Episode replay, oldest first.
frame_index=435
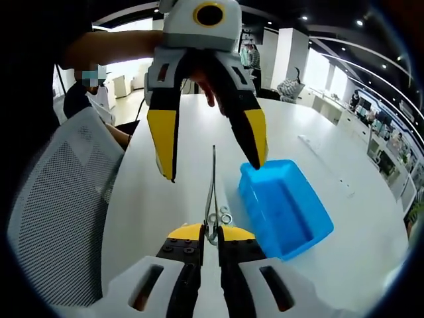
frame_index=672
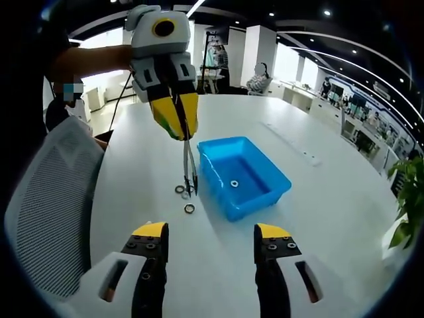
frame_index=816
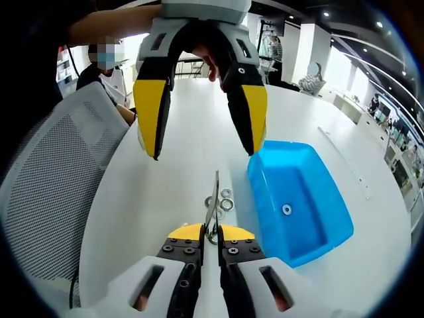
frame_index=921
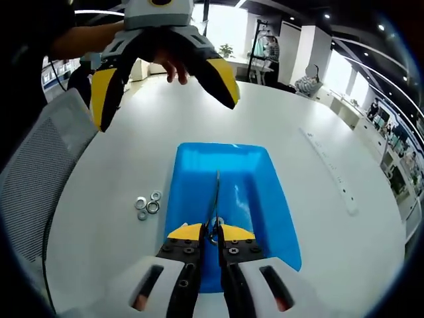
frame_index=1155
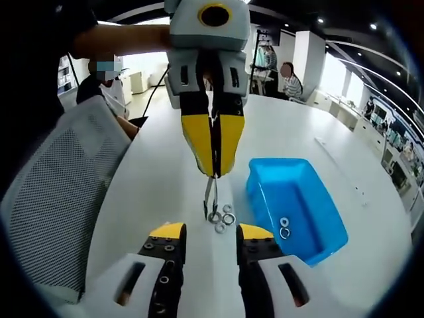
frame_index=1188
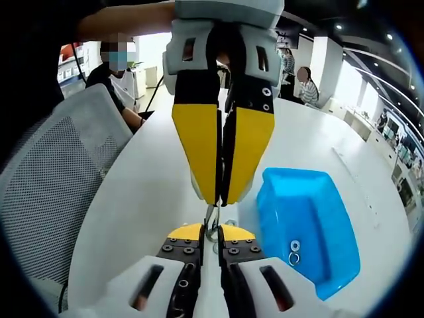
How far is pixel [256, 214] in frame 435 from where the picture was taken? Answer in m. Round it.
0.19 meters
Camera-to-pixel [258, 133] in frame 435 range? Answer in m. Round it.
0.11 meters
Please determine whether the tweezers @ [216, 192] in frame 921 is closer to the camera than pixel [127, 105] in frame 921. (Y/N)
Y
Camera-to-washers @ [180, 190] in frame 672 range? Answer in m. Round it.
0.25 meters
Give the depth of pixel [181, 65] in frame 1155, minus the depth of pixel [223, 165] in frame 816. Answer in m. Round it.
-0.12 meters
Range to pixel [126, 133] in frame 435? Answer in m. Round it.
0.79 meters
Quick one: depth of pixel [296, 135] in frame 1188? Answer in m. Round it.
0.35 meters
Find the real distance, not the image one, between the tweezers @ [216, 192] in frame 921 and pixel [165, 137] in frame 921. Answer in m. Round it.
0.16 meters
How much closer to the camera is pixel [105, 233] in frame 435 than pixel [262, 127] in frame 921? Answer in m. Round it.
0.17 meters
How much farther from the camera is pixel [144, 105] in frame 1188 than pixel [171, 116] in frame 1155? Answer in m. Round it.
1.95 meters
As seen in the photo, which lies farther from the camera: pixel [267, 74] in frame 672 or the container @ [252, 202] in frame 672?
pixel [267, 74] in frame 672
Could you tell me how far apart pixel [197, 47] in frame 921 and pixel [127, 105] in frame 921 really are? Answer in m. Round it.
0.40 meters
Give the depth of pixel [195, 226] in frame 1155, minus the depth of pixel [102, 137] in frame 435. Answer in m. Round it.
-0.07 meters
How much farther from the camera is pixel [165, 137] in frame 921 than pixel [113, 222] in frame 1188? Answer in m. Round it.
0.13 meters
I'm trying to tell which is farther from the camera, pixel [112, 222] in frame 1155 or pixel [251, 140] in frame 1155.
pixel [251, 140] in frame 1155
